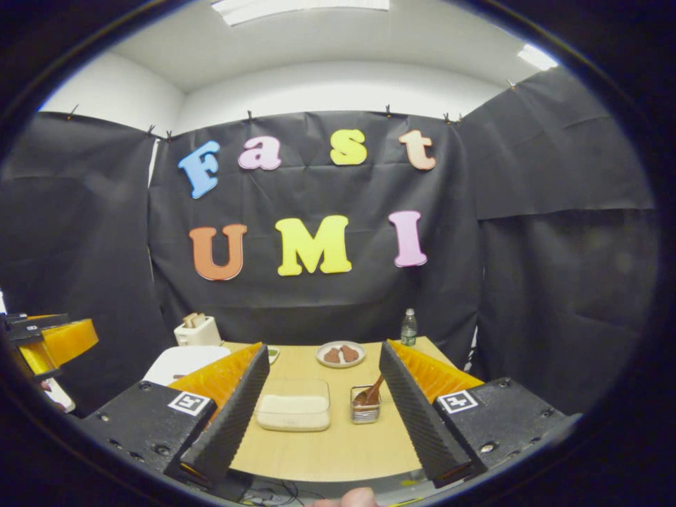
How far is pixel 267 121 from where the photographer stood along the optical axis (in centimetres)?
109.6

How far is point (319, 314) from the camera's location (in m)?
1.061

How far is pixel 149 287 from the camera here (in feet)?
2.788

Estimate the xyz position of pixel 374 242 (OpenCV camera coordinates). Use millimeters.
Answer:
(186, -62, 1124)

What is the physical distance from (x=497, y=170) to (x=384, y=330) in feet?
3.806

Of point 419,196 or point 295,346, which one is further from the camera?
point 419,196

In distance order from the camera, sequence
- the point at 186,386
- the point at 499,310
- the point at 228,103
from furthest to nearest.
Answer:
the point at 228,103, the point at 499,310, the point at 186,386

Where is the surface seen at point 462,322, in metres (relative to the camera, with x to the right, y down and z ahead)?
(0.723, 0.438, 1.106)

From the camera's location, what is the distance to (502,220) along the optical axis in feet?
3.120

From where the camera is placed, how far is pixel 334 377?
26.90 inches

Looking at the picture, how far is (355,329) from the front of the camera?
3.501ft

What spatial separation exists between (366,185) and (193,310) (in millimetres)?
1182

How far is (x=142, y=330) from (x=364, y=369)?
1.126 meters

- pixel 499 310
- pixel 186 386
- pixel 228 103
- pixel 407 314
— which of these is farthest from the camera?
pixel 228 103

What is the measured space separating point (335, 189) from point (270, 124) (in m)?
0.621

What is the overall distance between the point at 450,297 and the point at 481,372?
596 mm

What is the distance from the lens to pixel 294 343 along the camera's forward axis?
1039mm

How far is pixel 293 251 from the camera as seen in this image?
3.613ft

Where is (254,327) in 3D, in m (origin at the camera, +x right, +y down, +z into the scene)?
(-0.416, 0.422, 1.031)

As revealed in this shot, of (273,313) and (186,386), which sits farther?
(273,313)

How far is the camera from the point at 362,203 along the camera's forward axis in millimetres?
1145

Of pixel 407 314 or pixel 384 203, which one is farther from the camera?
pixel 384 203

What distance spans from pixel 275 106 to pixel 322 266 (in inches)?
47.20
